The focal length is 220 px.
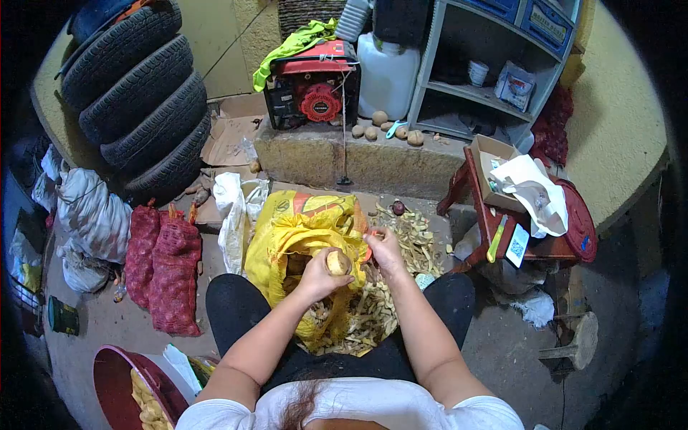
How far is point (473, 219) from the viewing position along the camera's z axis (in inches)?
41.58

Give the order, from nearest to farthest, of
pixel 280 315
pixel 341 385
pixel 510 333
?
pixel 341 385, pixel 280 315, pixel 510 333

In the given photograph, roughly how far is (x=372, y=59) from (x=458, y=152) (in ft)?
1.703

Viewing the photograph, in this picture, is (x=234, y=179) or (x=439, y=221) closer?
(x=234, y=179)

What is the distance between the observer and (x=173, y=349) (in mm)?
456

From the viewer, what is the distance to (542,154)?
30.31 inches

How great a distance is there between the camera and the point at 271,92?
72.0 centimetres

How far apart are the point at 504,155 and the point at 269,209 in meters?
1.010

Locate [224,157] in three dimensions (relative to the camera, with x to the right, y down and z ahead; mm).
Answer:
(-621, -325, 1032)

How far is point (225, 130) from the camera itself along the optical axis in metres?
1.138

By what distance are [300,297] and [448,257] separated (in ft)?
2.727

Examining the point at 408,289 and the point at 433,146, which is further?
the point at 433,146

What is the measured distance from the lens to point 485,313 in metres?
0.795

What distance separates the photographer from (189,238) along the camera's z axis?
82.8cm

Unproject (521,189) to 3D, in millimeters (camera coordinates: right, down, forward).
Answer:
(578, -94, 526)

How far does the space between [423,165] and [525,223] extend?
19.75 inches

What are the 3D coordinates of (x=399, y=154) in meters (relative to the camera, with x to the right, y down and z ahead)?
(0.242, -0.264, 0.868)

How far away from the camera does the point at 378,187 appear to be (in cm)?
106.9

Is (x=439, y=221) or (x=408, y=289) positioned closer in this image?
(x=408, y=289)

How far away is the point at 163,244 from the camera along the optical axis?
0.751 metres

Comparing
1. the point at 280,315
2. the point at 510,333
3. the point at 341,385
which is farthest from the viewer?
the point at 510,333

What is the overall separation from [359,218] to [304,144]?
0.385 metres

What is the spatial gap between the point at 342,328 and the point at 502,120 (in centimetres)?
119.7
